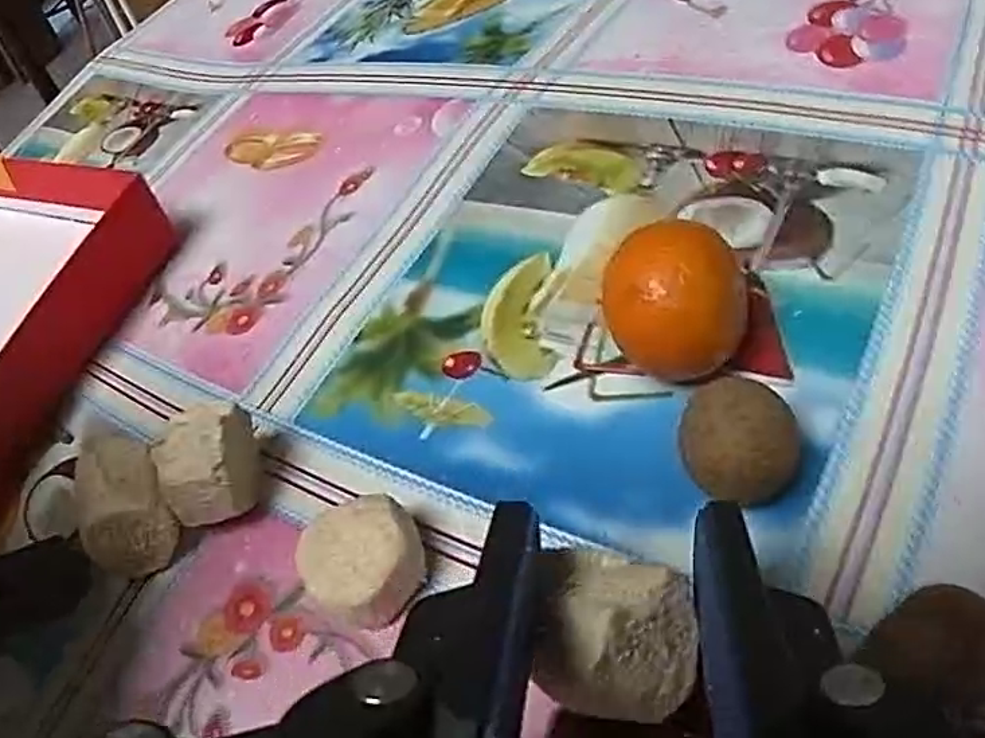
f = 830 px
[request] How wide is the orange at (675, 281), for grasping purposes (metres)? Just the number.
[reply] 0.028
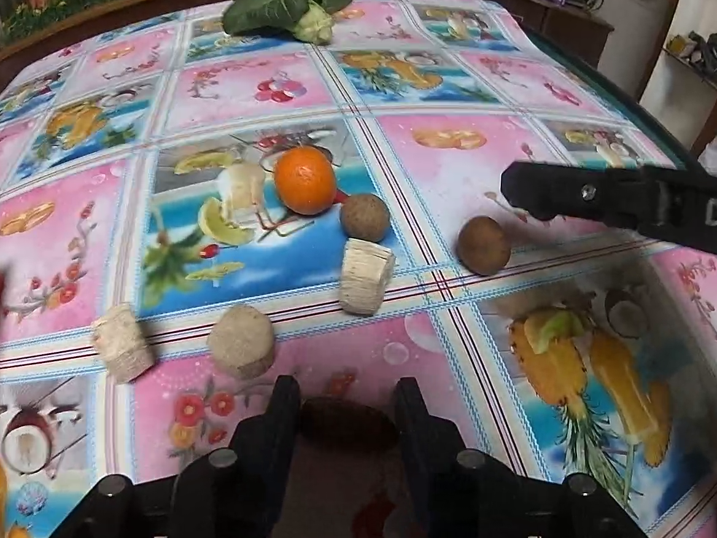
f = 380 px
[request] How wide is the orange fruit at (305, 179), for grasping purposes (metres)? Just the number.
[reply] 0.027
